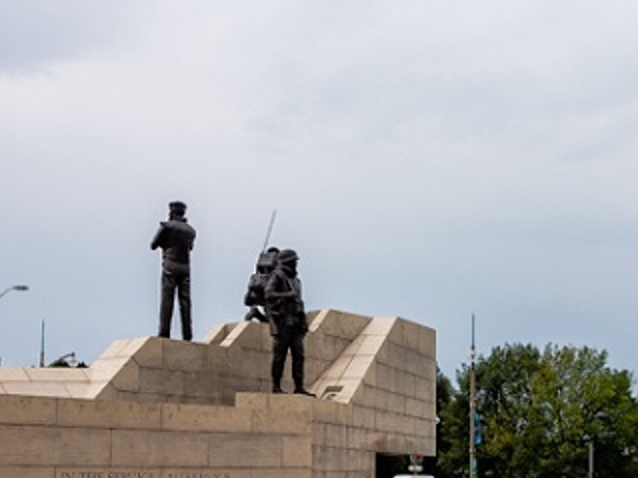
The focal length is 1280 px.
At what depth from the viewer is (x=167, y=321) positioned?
2392cm

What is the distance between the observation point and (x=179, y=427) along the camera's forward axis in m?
16.9

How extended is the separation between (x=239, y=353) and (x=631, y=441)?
4846 centimetres

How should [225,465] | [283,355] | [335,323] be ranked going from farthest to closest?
[335,323] > [283,355] > [225,465]

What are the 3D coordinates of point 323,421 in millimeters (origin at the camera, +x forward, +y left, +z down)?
(22857, -81, 3242)

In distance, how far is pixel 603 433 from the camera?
223ft

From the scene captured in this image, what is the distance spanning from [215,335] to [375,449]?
4.03 metres

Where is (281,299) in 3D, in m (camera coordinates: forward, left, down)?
(21.67, 0.63, 1.01)

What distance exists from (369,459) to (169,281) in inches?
219

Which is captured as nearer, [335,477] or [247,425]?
[247,425]

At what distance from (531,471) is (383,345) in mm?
44024

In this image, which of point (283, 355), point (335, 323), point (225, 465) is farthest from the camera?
point (335, 323)

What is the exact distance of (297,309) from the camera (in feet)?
71.2

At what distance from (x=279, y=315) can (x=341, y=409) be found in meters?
3.19

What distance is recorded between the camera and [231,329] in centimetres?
2575

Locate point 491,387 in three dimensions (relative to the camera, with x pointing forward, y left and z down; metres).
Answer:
(76.53, -10.37, 8.94)

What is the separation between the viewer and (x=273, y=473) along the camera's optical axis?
17.9 meters

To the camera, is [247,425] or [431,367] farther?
[431,367]

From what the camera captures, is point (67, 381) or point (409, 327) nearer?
point (67, 381)

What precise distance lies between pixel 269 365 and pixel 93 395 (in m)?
4.68

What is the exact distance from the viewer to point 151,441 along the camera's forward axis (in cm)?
1660

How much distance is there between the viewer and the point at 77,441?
15.9 metres

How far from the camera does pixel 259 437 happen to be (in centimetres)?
1784
